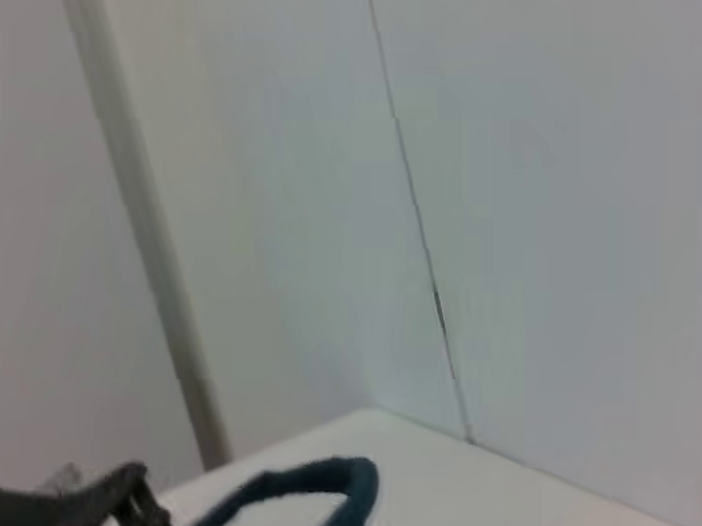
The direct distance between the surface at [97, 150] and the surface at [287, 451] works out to 22.5 inches.
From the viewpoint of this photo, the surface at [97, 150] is 45.6 inches away.
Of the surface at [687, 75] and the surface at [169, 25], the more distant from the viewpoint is the surface at [169, 25].
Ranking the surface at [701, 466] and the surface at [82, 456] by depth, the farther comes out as the surface at [82, 456].
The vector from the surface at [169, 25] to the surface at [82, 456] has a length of 24.5 inches.
